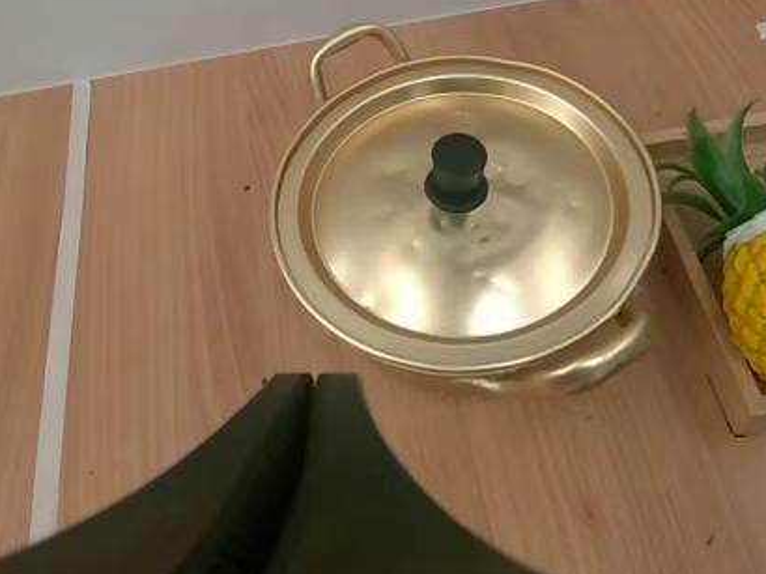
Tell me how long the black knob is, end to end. 3.3cm, roughly.
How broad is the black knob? 2.1cm, roughly.
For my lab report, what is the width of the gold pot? 16.3cm
